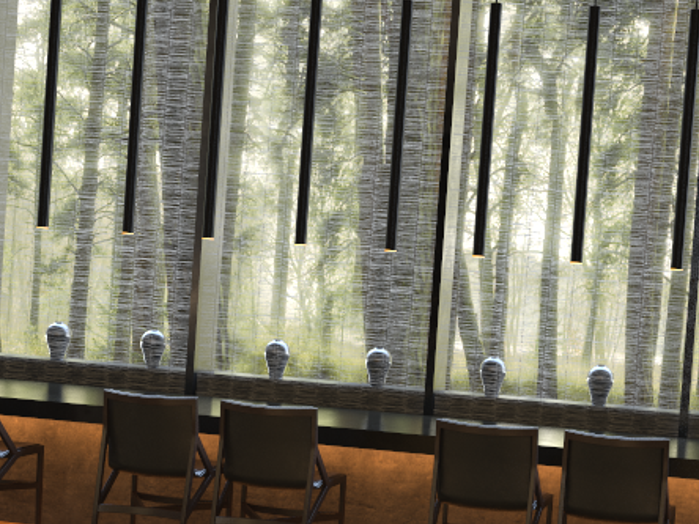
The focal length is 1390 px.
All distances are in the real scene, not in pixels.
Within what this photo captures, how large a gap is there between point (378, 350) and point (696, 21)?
9.21 ft

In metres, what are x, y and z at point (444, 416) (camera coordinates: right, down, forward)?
(0.57, 0.92, 8.23)

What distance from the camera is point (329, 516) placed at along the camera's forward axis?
262 inches

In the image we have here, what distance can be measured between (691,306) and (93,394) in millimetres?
3363

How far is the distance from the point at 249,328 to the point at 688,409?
14.9 m

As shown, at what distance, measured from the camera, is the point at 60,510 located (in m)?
7.50

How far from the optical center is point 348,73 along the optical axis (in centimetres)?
846

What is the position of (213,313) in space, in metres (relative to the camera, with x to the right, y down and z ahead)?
(-0.85, 0.33, 8.86)

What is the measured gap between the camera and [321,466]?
6422 mm

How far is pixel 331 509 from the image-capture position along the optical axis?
23.3 feet

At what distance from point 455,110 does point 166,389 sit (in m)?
2.47

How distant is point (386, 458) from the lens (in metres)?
7.02

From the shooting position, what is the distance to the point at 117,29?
8884 mm

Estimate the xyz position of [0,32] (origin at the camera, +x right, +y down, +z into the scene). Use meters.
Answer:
(-2.19, -1.45, 9.20)

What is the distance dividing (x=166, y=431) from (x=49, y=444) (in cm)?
125

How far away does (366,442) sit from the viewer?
22.0 feet

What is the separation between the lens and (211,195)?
289 inches

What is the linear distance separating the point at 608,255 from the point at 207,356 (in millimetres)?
13050
